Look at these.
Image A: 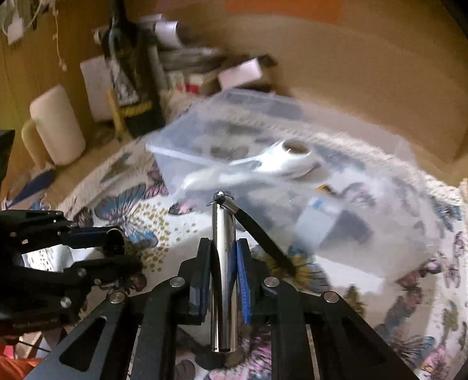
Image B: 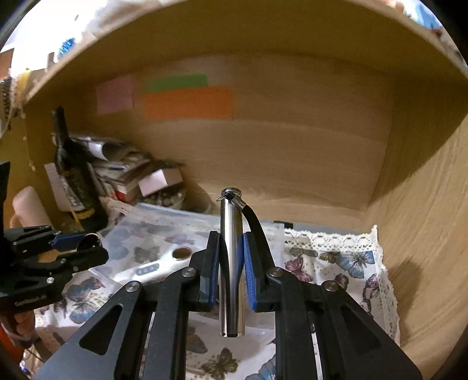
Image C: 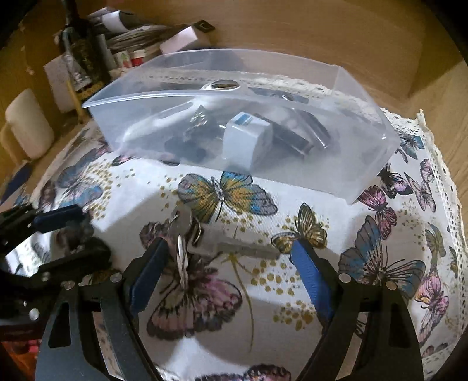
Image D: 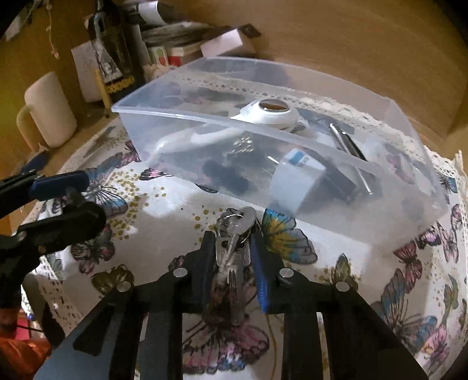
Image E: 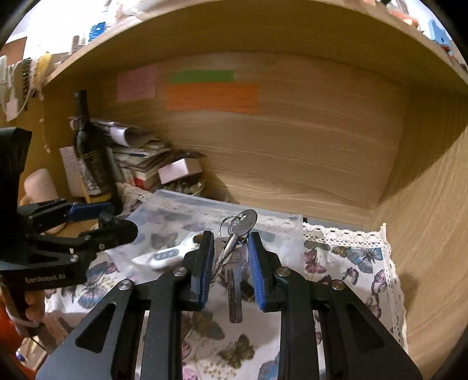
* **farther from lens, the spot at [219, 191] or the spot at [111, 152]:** the spot at [219, 191]
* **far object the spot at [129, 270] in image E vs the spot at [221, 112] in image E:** the spot at [221, 112] in image E
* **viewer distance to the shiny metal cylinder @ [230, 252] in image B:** 0.106 metres
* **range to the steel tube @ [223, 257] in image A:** 0.105 metres
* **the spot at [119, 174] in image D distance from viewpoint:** 0.169 metres
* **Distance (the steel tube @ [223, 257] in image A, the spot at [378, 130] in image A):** 0.236 metres
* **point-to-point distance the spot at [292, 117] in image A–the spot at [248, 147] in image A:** 0.077 metres
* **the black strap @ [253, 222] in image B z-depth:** 0.123 metres
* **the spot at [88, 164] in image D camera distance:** 0.181 metres
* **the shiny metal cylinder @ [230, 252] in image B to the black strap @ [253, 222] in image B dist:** 0.029 metres
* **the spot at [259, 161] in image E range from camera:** 0.372 metres
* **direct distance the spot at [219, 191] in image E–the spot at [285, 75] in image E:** 0.301 metres
